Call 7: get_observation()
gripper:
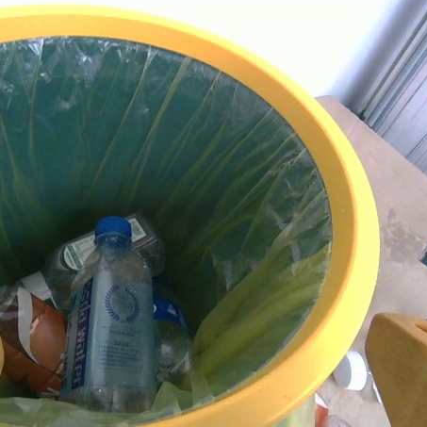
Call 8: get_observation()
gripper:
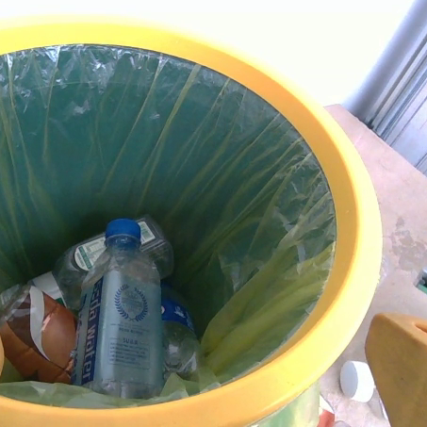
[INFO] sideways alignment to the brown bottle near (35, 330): 0.107 meters to the left.
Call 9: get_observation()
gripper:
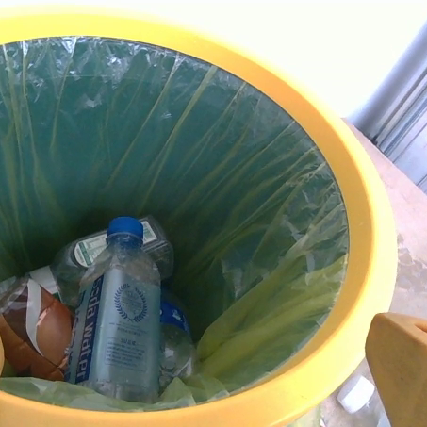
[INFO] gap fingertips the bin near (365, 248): 0.122 meters.
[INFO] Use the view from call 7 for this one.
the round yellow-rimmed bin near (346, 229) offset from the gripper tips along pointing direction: 0.084 meters.
